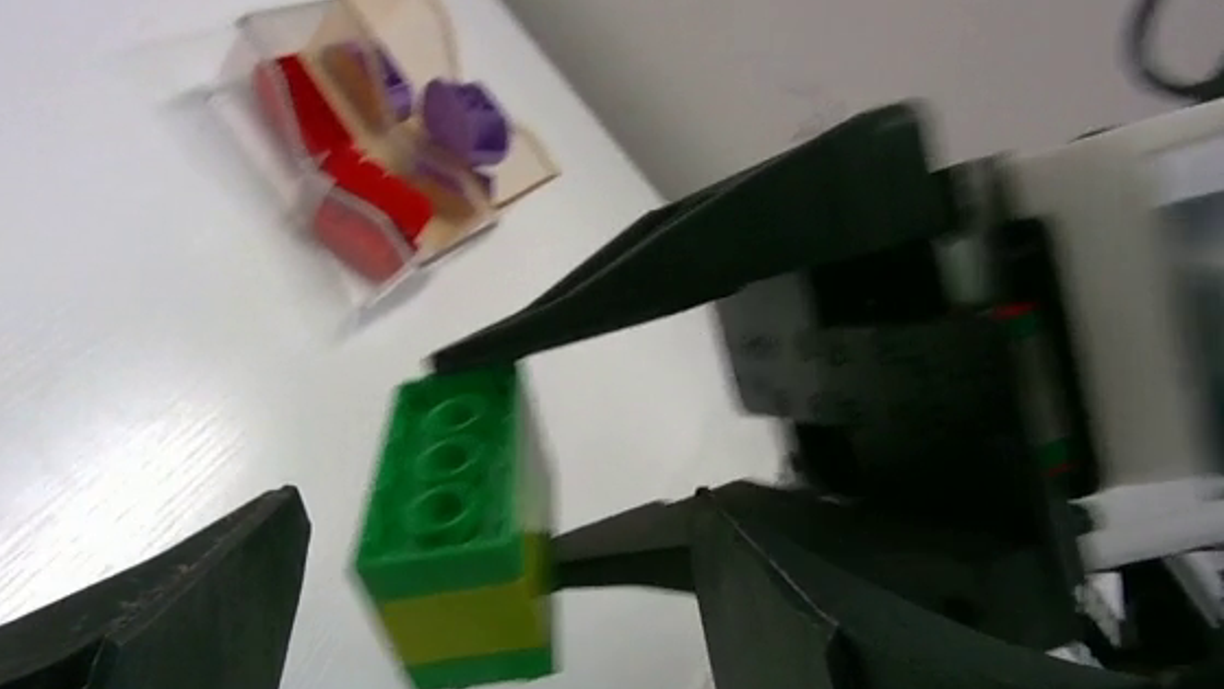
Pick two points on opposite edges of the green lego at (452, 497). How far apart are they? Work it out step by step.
Actual size ~ 7.0 cm
Opposite edges: (451, 375), (455, 688)
Apparent size = sqrt((455 - 451)**2 + (688 - 375)**2) = 313 px
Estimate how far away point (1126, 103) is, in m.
0.63
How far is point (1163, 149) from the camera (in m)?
0.12
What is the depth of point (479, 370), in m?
0.20
